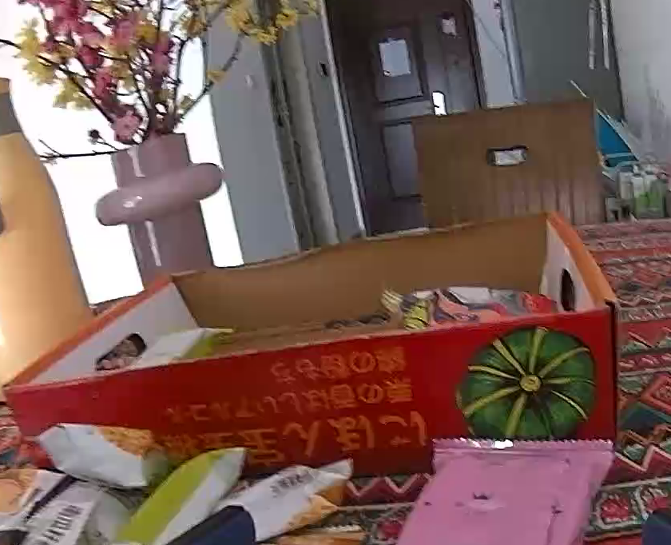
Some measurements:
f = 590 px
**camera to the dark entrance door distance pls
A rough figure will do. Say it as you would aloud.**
Four hundred sixty-one centimetres

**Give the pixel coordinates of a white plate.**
Not in this picture

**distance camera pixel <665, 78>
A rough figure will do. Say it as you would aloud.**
One hundred eighty-six centimetres

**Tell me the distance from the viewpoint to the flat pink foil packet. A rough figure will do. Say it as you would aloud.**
Eighteen centimetres

